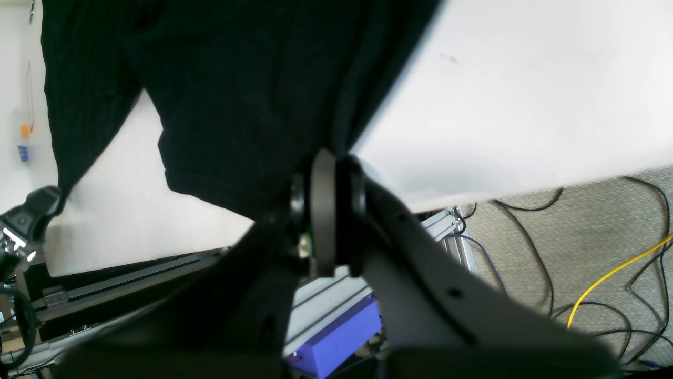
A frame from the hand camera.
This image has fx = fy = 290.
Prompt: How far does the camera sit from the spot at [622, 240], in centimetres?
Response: 59.6 cm.

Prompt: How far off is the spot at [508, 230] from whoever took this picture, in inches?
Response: 28.4 in.

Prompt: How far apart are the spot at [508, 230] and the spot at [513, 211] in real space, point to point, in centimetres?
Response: 5.2 cm.

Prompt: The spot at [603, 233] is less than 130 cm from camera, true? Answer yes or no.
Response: Yes.

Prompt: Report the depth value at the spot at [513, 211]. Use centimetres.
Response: 70.9 cm.

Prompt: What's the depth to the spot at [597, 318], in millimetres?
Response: 635 mm.

